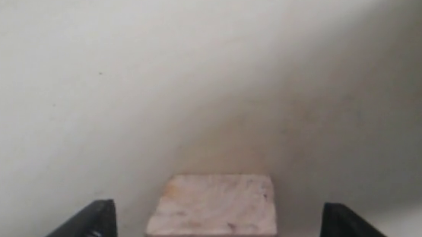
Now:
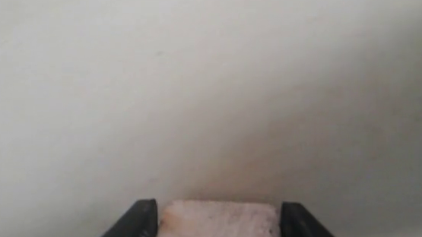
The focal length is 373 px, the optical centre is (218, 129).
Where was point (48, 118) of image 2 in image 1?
out of view
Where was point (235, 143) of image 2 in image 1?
[167, 153]
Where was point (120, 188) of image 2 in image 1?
[65, 202]
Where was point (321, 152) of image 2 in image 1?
[244, 157]
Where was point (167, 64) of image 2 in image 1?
[98, 84]
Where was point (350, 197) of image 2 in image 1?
[275, 196]
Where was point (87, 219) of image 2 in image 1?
[37, 234]
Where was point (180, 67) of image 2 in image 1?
[110, 87]
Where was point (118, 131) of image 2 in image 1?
[59, 149]
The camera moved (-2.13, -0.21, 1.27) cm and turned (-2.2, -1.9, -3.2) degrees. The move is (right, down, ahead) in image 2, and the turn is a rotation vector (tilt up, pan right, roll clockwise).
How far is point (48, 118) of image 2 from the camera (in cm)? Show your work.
Match in image 1: out of view, so can't triangulate
Depth ≈ 14.0 cm
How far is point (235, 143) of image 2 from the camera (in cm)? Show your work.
Match in image 1: (167, 153)
Lens distortion: small
Without the rotation = (167, 153) rotated by (2.2, 1.9, 3.2) degrees = (179, 136)
Shift in x = 179 − 235 = -56 px
Pixels from centre = 179 − 218 = -39 px
Depth = (focal length × move right − pixels from centre × move ahead) / shift = (373 × (-2.13) − (-39) × 1.27) / (-56) = (-794.49 − (-49.53)) / (-56) = -744.96 / (-56) = 13.3 cm
